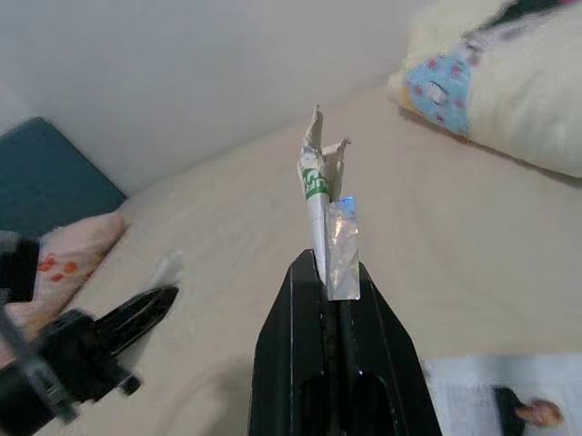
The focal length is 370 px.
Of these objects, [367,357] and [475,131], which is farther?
[475,131]

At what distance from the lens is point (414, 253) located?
41.9cm

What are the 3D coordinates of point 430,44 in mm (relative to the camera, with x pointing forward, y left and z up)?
(731, -275, 333)

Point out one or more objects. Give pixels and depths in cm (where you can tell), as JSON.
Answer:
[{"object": "pink-patterned cloth", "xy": [82, 246], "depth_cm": 92.9}, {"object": "blue cushion", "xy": [45, 177]}, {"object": "thin white-and-green wrapper", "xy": [316, 182], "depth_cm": 10.6}]

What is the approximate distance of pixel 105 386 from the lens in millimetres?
248

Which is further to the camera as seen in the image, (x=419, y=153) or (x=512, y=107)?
(x=419, y=153)

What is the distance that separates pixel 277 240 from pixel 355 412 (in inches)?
22.29

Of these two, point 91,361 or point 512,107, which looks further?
point 512,107

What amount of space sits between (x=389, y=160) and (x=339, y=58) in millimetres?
406

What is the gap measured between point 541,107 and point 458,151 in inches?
6.09

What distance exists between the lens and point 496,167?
0.448 metres

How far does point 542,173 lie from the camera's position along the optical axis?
0.397m

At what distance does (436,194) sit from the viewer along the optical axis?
476mm

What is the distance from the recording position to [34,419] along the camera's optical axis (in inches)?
8.76

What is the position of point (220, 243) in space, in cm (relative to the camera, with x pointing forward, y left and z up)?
(76.7, 14.9, -6.5)

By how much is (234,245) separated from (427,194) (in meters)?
0.384

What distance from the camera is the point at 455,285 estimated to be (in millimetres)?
355

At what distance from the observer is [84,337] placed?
247 millimetres
